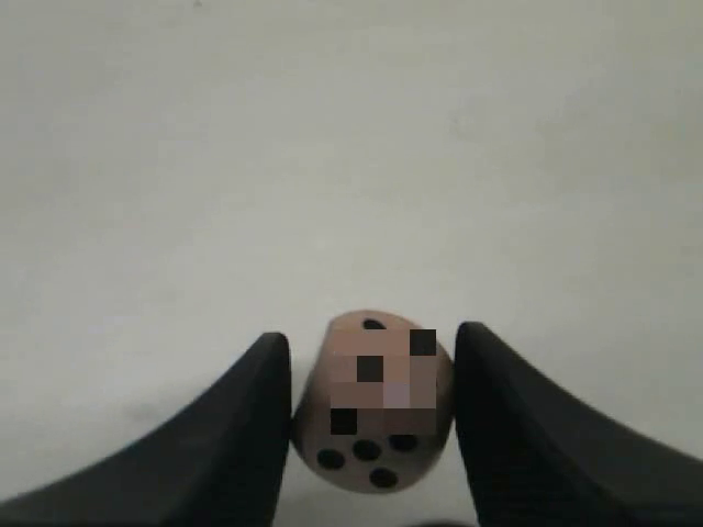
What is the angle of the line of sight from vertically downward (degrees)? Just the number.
15
